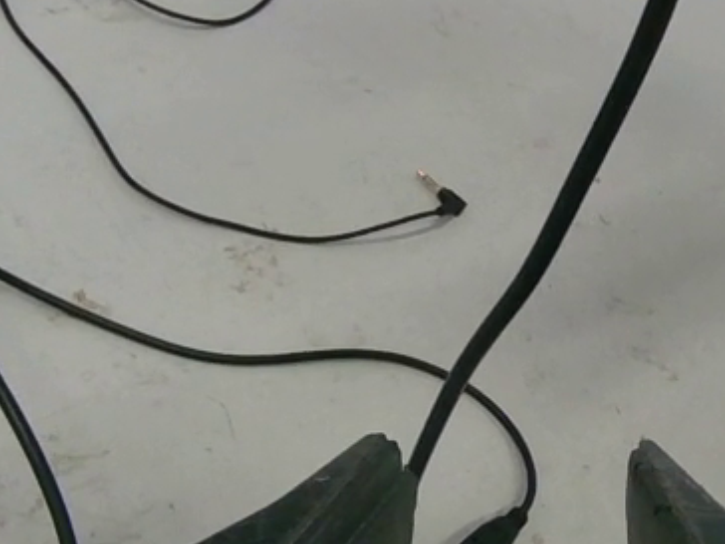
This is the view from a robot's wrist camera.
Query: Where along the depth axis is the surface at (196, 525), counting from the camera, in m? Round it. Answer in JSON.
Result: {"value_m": 0.29}
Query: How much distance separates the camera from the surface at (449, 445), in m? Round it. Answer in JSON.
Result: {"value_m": 0.34}
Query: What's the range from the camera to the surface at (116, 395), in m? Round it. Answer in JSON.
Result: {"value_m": 0.31}
